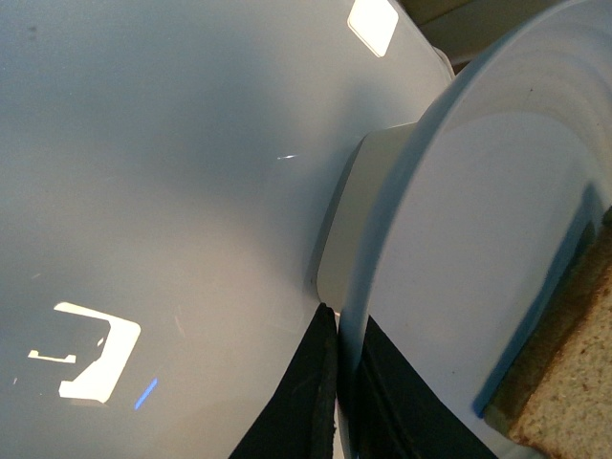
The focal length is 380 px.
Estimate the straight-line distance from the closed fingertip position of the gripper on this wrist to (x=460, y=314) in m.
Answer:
0.06

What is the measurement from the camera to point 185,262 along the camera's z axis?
0.38 metres

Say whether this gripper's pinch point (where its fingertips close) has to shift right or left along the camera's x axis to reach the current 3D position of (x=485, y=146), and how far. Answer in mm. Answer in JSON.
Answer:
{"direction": "right", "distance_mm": 53}

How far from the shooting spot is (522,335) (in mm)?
158

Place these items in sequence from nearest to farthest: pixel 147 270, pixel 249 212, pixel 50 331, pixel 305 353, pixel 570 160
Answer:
pixel 305 353, pixel 570 160, pixel 50 331, pixel 147 270, pixel 249 212

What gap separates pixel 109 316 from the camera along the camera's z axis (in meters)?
0.34

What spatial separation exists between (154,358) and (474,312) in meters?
0.32

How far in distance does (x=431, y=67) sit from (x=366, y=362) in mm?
655

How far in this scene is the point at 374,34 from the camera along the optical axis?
1.773 ft

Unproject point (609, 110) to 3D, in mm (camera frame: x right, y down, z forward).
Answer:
(124, -51, 155)

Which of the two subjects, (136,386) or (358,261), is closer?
(358,261)

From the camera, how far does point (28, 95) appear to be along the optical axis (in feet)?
1.00

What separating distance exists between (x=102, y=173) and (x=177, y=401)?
0.760 feet

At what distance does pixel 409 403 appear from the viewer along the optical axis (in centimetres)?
6.8

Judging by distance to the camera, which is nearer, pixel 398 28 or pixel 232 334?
pixel 232 334

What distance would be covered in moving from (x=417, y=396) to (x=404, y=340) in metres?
0.06

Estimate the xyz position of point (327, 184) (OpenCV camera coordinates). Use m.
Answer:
(0.028, -0.065, 0.490)

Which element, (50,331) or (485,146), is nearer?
(485,146)

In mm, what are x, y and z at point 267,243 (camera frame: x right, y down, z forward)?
(-44, 10, 440)

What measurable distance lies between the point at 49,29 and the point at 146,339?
11.08 inches

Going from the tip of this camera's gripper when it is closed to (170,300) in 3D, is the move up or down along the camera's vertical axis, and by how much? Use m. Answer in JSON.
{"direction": "down", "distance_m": 0.044}

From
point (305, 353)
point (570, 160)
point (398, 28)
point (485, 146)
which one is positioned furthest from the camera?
point (398, 28)

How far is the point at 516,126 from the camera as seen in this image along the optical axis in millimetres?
137

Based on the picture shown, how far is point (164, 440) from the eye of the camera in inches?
14.67

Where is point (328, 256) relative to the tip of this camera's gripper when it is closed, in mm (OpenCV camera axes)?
(18, 5, 348)

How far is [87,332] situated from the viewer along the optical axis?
332 millimetres

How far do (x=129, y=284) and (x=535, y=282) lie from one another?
32.6 centimetres
